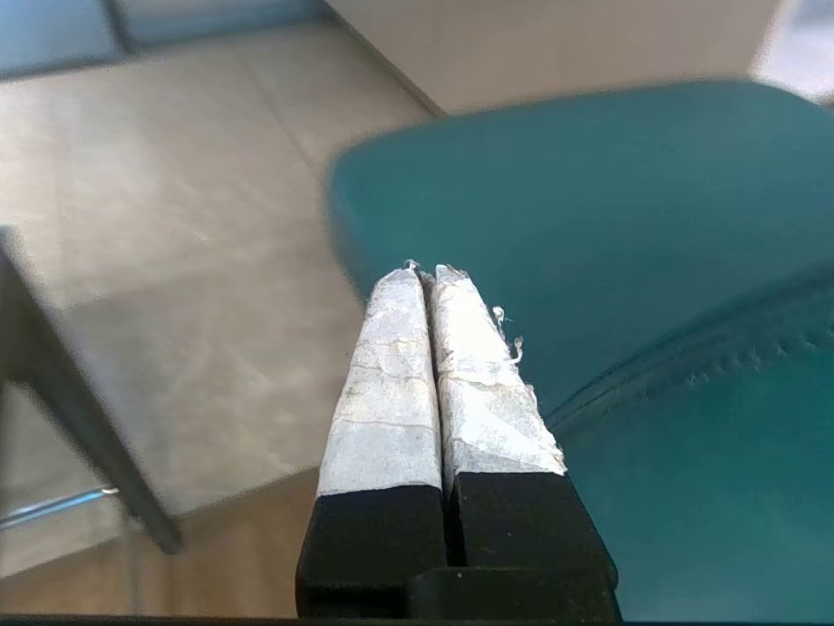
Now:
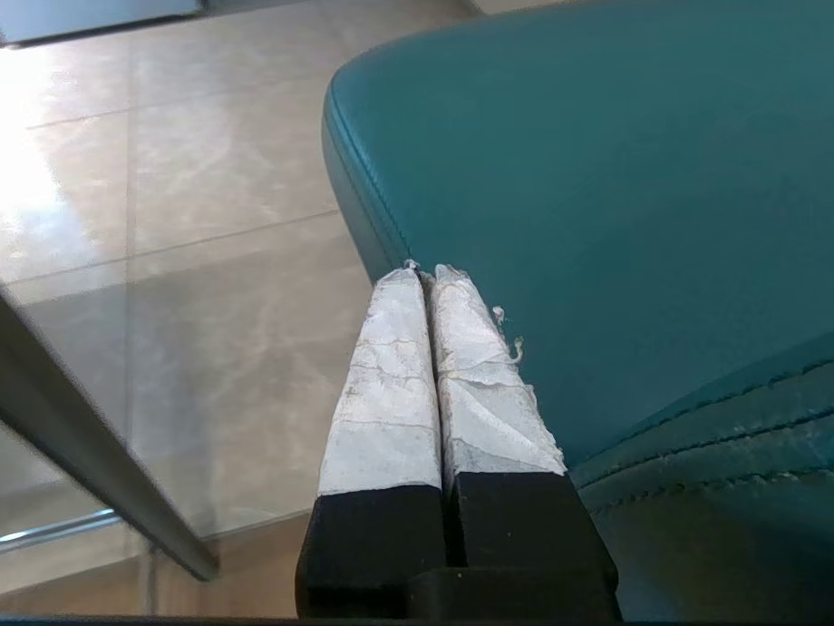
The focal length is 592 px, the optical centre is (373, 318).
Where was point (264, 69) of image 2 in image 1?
[187, 110]
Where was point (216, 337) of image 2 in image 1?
[162, 349]
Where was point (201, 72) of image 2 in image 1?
[126, 112]
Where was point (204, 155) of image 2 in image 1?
[136, 188]
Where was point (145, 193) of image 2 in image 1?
[81, 224]
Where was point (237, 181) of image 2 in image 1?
[169, 211]
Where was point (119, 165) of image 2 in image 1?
[52, 199]
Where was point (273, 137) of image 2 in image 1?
[201, 171]
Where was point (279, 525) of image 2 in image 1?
[234, 503]
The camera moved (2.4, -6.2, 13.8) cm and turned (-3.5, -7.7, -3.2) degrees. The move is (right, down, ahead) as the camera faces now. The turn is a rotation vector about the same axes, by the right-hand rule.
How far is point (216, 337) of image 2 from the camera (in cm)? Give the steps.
Match in image 1: (162, 349)
Lens distortion: small
With the camera's turn undone = (162, 349) rotated by (3.5, 7.7, 3.2) degrees = (248, 303)
Shift in y = 303 − 337 = -34 px
Pixels from centre = 303 − 318 = -15 px
Depth = (focal length × move down − pixels from centre × move ahead) / shift = (592 × (-6.2) − (-15) × 13.8) / (-34) = (-3670.4 − (-207)) / (-34) = -3463.4 / (-34) = 101.9 cm
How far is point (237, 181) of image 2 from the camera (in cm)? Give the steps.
Match in image 1: (169, 211)
Lens distortion: small
With the camera's turn undone = (169, 211) rotated by (3.5, 7.7, 3.2) degrees = (260, 169)
Shift in x = 260 − 237 = 23 px
Pixels from centre = 260 − 373 = -113 px
Depth = (focal length × move right − pixels from centre × move ahead) / shift = (592 × 2.4 − (-113) × 13.8) / 23 = (1420.8 − (-1559.4)) / 23 = 2980.2 / 23 = 129.6 cm
